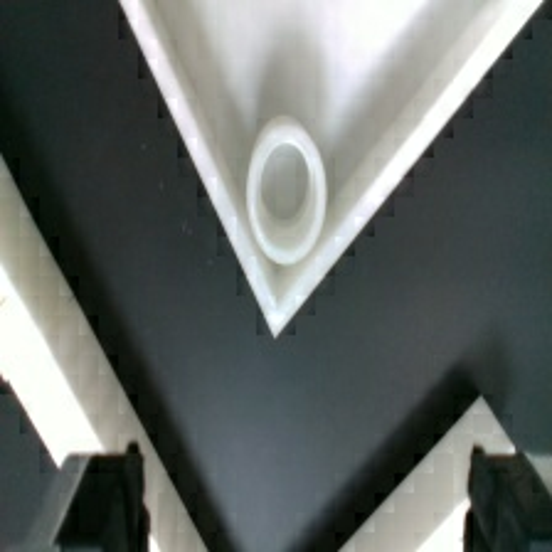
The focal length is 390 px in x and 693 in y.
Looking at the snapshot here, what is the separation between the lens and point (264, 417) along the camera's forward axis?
203mm

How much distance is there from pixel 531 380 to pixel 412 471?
67mm

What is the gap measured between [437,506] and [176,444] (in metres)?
0.131

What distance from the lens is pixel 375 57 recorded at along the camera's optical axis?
0.174 meters

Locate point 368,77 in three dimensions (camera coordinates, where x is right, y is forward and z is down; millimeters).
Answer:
(40, 176, -49)

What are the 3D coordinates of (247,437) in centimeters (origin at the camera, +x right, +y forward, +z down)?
(-1.7, 20.4, 4.9)

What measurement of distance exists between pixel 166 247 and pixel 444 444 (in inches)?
5.98

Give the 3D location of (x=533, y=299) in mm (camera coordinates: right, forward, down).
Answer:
(129, 198, 8)

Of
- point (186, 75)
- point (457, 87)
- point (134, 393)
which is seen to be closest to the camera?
point (457, 87)

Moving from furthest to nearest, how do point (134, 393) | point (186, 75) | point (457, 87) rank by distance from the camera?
point (134, 393) → point (186, 75) → point (457, 87)

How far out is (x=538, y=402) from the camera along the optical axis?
0.208 metres

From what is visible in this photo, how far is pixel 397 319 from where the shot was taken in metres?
0.196

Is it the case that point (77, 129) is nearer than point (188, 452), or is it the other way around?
point (77, 129)

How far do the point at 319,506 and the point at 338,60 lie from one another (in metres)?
0.131

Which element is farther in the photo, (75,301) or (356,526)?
(356,526)

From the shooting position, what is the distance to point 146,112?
17.6 cm

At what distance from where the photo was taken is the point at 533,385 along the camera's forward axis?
0.206 metres

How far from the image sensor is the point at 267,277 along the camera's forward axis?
0.164m

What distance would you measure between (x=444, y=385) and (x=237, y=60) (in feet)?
0.455

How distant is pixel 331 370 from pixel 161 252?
0.091 m

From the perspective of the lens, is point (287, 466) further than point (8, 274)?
Yes

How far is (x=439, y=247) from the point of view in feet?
0.627

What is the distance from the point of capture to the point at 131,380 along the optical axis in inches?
7.75
